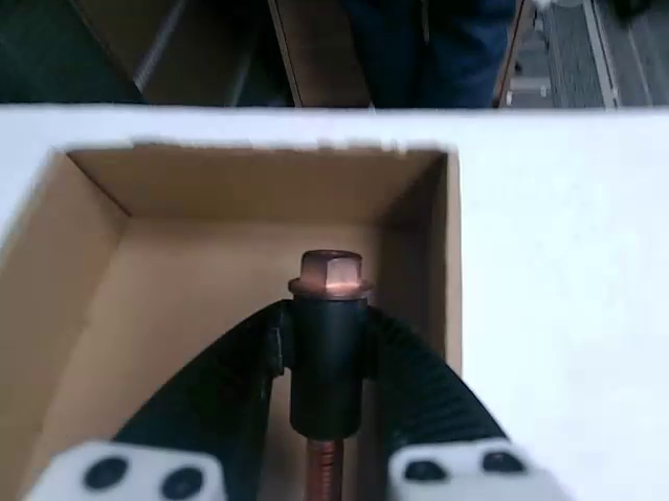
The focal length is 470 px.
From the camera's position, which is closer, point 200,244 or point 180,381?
point 180,381

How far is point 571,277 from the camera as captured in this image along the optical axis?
214 mm

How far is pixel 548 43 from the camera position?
1358 mm

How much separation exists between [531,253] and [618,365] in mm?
59

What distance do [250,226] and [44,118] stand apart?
177 mm

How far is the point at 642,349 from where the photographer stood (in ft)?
0.642

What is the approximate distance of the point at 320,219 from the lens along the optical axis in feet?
0.819

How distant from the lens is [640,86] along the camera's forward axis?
123.6 cm

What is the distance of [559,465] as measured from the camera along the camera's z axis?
177mm

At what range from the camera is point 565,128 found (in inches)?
10.10

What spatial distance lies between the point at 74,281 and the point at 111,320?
26 millimetres

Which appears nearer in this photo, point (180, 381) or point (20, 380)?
point (180, 381)

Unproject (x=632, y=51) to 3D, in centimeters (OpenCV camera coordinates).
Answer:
(83.3, -55.5, 130.2)

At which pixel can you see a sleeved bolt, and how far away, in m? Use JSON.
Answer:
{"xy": [329, 360], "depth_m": 0.130}

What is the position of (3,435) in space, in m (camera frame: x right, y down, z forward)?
(-0.138, 0.077, 0.198)

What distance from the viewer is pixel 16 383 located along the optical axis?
20.6cm

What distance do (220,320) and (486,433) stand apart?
0.554 feet

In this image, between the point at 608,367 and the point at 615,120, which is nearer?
the point at 608,367
